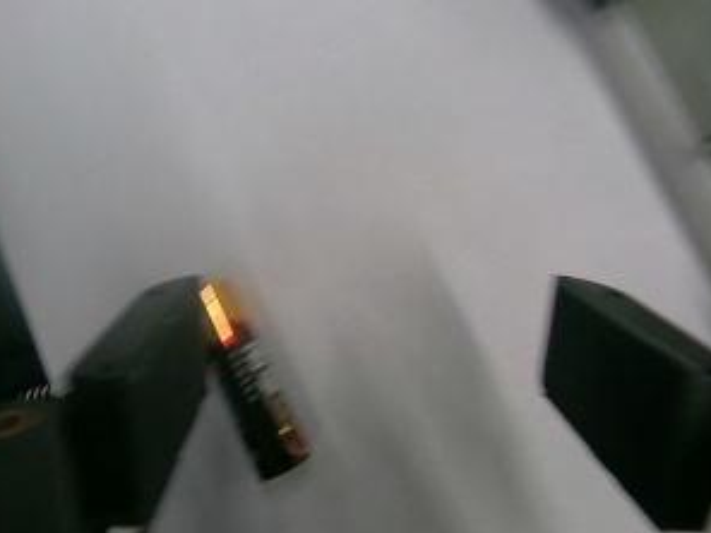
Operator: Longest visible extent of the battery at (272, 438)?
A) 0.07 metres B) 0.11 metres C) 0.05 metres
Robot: C) 0.05 metres
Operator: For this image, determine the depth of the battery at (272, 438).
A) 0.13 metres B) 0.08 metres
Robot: A) 0.13 metres
